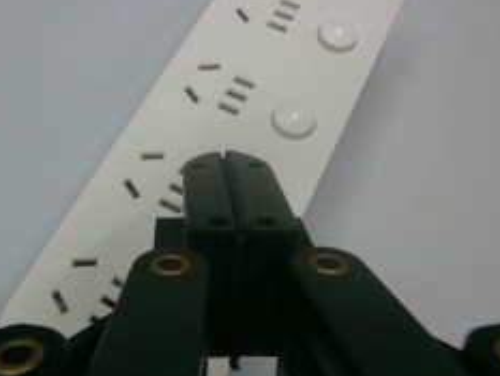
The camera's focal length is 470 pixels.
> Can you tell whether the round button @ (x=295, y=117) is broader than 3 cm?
no
